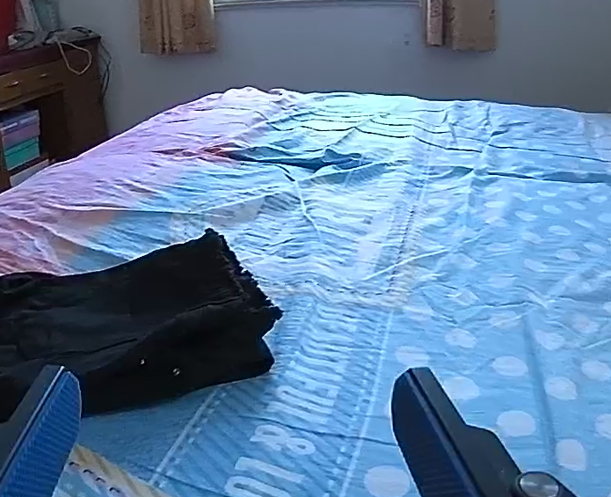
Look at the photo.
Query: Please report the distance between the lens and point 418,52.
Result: 222.1 centimeters.
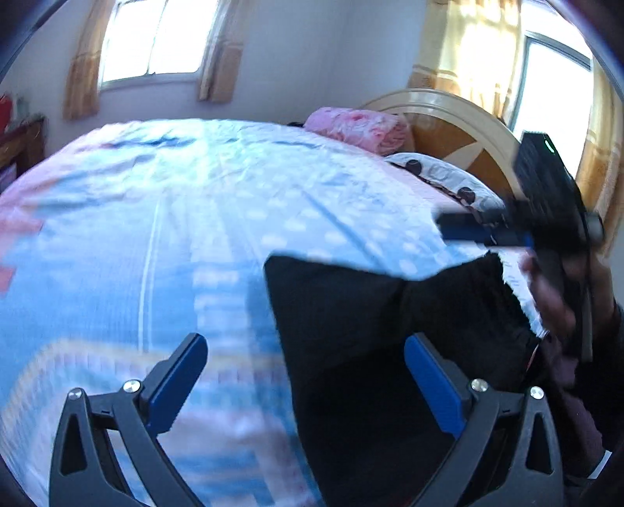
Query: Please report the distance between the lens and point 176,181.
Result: 37.7 centimeters.
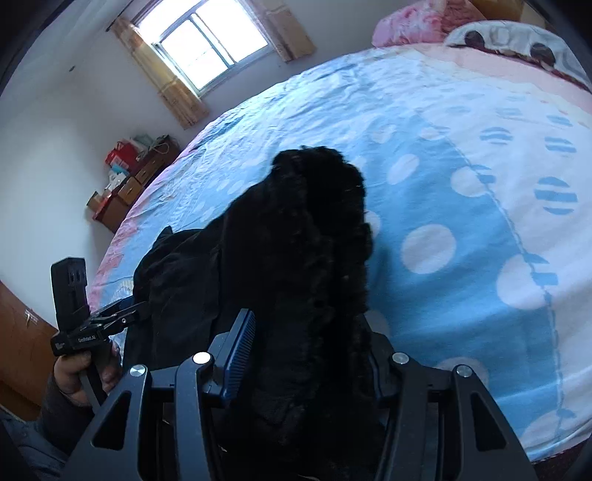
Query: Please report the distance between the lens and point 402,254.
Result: 10.8 centimeters.
